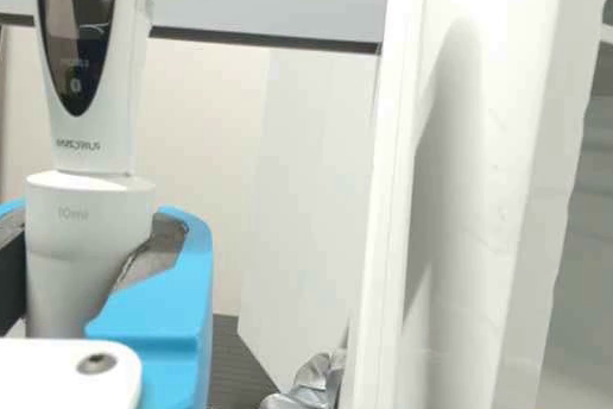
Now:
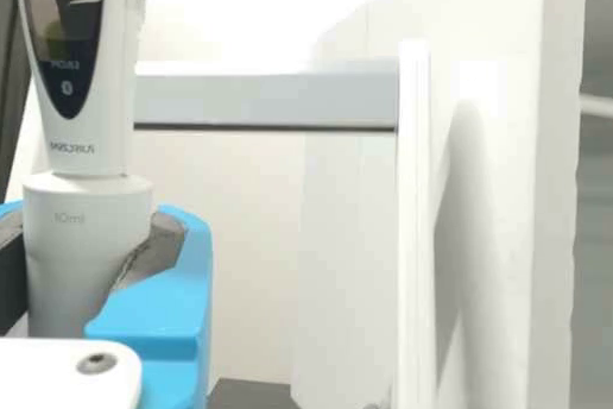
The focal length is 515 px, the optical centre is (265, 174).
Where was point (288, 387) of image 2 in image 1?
[235, 319]
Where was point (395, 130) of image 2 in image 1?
[377, 49]
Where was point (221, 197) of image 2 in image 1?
[174, 121]
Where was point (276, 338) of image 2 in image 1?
[226, 267]
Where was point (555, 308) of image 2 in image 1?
[540, 268]
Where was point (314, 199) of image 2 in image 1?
[274, 128]
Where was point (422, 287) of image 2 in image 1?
[395, 240]
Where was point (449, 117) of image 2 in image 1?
[440, 39]
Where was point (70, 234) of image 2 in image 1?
moved
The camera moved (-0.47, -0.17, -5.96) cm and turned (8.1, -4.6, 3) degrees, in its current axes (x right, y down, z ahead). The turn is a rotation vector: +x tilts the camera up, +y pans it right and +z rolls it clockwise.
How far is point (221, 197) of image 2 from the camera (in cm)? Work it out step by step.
Match in image 1: (174, 121)
Lens distortion: small
With the camera's turn undone = (174, 121) rotated by (-8.1, 4.6, -3) degrees = (216, 198)
Shift in x = 216 − 221 = -5 px, too small to triangulate
Depth by eye ≈ 116.8 cm
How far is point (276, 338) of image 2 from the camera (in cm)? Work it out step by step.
Match in image 1: (226, 267)
Lens distortion: small
With the camera's turn undone = (226, 267) rotated by (-8.1, 4.6, -3) degrees = (274, 345)
Shift in y = 345 − 338 = 7 px, too small to triangulate
Depth by eye ≈ 110.6 cm
